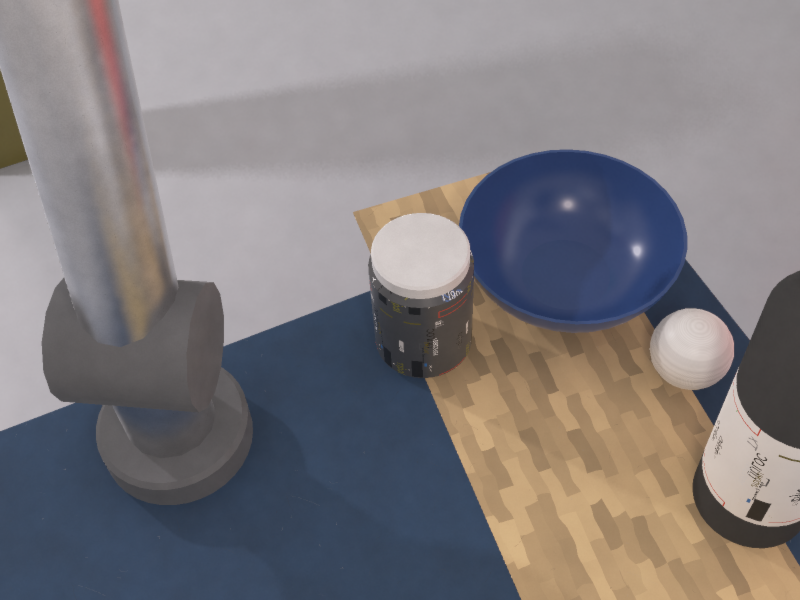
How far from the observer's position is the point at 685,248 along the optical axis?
2.877 ft

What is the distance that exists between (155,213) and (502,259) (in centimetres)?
38.0

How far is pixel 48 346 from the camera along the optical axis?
70.3 cm

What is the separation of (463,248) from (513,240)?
164 mm

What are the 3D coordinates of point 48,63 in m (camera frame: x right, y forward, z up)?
(-0.188, 0.556, 0.126)

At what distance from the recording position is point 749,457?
0.700 meters

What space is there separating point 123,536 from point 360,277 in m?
1.023

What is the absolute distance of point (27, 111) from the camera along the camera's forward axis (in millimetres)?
581

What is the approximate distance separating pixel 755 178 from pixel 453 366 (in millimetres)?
1216

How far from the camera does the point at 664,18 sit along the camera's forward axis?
2.171m

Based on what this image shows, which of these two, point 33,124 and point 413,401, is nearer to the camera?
point 33,124

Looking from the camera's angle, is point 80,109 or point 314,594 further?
point 314,594

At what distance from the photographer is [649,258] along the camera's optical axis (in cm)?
92.4

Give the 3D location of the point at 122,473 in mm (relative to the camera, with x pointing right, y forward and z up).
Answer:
(-215, 806, -134)

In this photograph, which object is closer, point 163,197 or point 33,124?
point 33,124

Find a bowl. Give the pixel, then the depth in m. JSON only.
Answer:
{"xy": [573, 239], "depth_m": 0.964}

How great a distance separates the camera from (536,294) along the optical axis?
92.9 centimetres

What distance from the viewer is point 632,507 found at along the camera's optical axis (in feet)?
2.655
